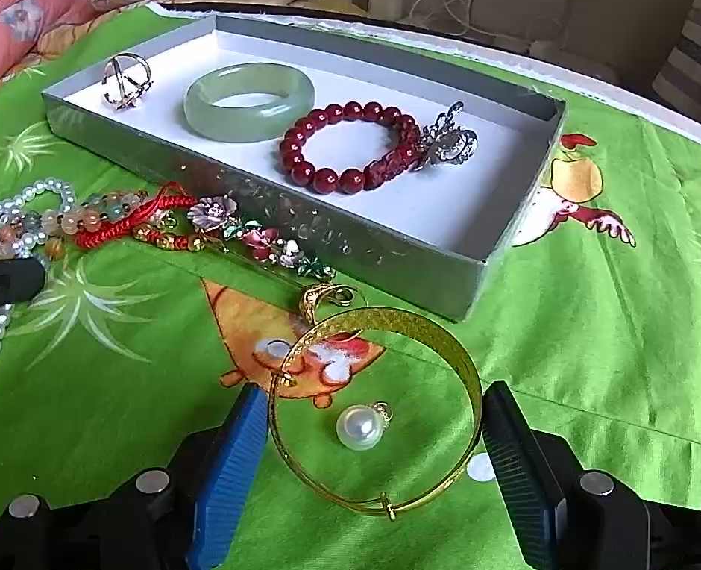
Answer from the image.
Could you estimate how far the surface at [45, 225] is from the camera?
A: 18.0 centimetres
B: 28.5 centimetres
A
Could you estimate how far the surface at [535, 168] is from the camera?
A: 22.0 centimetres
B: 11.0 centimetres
A
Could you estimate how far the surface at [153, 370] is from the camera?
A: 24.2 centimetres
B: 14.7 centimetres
B
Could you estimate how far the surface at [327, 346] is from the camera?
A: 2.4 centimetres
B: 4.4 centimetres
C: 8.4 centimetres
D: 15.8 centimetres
D
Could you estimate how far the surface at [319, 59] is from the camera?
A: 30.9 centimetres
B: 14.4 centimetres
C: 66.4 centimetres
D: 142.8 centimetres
A
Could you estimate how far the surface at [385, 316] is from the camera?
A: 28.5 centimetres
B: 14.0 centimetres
B
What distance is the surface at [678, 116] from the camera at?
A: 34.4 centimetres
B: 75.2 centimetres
A
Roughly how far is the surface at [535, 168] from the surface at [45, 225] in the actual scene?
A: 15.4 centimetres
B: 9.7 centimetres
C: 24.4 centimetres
C
